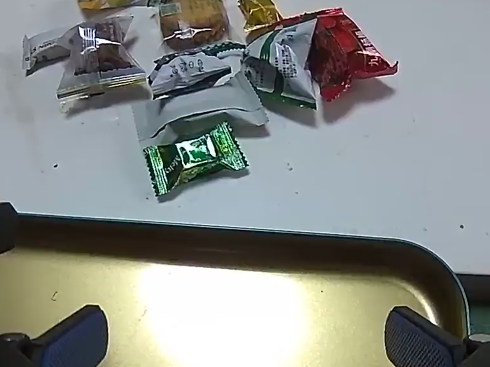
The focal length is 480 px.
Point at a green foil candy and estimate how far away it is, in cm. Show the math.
Pixel: (173, 165)
Edge pixels: (149, 173), (237, 143)
Size in the image = √((237 - 149)² + (173 - 143)²) = 93 px
Actual size ≈ 5.9 cm
Depth = focal length · actual size / size in the image = 480 · 5.9 / 93 = 30.5 cm
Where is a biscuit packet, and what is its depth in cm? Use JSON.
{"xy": [191, 12], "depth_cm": 34.8}
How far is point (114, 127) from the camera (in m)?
0.324
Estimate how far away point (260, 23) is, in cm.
35.7
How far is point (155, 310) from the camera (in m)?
0.258
